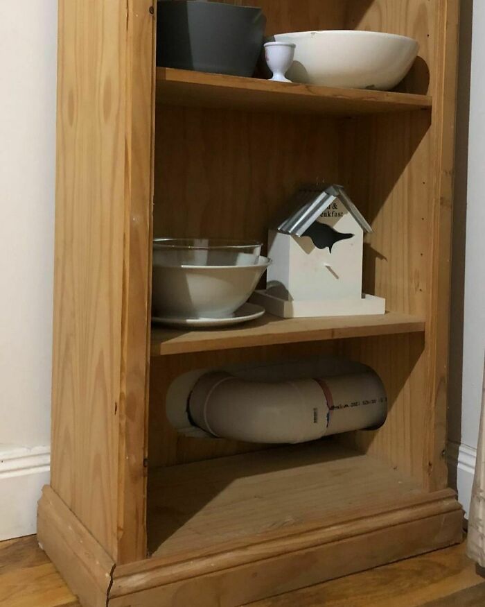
Input: In this picture, how far from the camera is the plastic pipe, in feet? Answer in a sentence.
Output: I'd estimate 7.3 feet.
Input: Estimate how far from the lens the white ceramic bowl seen at x=350, y=57 is. Use feet. Tell me briefly.
Output: 6.6 feet from the camera.
Input: How far from the camera would you say the white plate is, in feet? Tell me briefly.
Output: Looks like 6.5 feet.
Input: Distance of the point at x=134, y=78 from camera < 9 feet? Reply YES or NO.
Output: YES
Input: How far off is the clear glass bowl seen at x=204, y=252 from whoever took this picture, in feet? Answer in a sentence.
Output: I'd say 7.0 feet.
Input: Tell me which of the white birdhouse and the point at x=106, y=482 is more distant from the lens. Answer in a sentence.
Output: I'd go with the white birdhouse.
Input: Find the depth of the point at x=77, y=73. Use feet. Tell me briefly.
Output: 6.5 feet from the camera.
Input: From the camera, how far is the point at x=64, y=257, in feet? Tell me briefly.
Output: Depth: 6.8 feet.
